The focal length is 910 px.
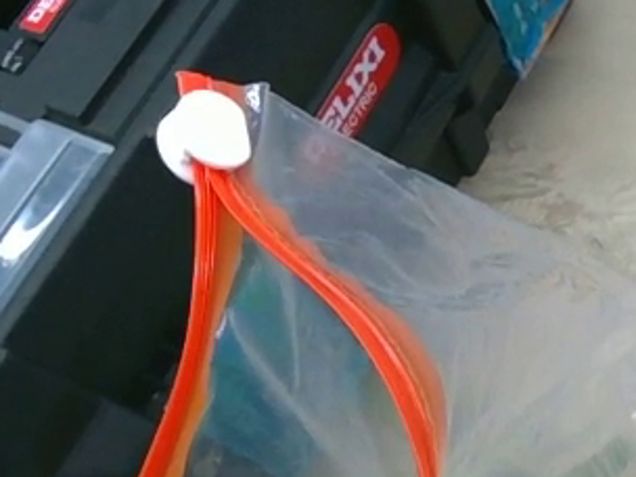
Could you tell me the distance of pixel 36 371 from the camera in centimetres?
29.4

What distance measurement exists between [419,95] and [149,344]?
0.521 feet

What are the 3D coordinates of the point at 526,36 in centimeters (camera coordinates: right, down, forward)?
(9.9, -9.6, 42.6)

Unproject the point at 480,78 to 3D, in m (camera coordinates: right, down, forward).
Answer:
(0.074, -0.072, 0.409)

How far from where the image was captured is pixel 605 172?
0.47 meters

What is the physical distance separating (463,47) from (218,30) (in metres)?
0.12

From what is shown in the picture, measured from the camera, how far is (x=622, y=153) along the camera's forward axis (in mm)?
471

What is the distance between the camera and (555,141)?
0.49 metres

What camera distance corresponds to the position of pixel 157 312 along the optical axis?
328mm

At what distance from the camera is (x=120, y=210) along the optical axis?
1.017ft

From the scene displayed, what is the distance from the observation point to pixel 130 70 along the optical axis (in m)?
0.33

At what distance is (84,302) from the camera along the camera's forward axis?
30.6cm

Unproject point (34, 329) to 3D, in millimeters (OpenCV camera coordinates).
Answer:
(-87, 29, 297)

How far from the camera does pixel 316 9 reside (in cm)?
35.2
